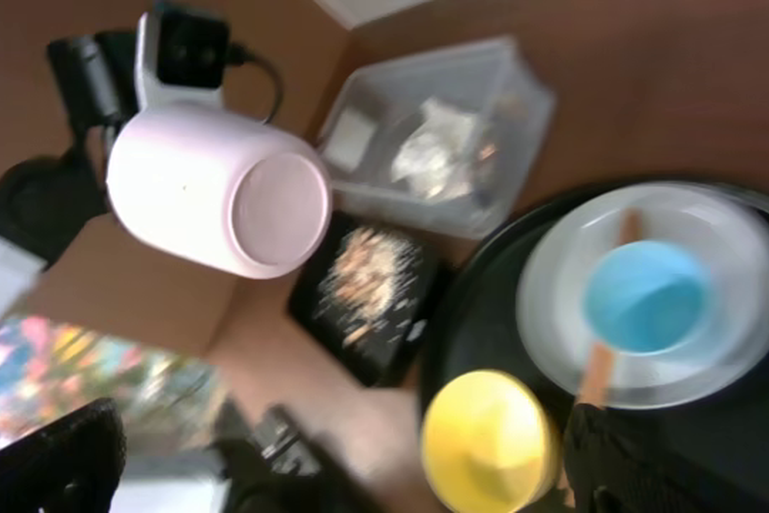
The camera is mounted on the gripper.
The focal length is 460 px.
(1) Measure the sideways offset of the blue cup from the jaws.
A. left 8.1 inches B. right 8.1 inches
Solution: B
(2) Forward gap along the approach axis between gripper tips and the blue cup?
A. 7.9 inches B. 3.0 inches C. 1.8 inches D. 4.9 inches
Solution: A
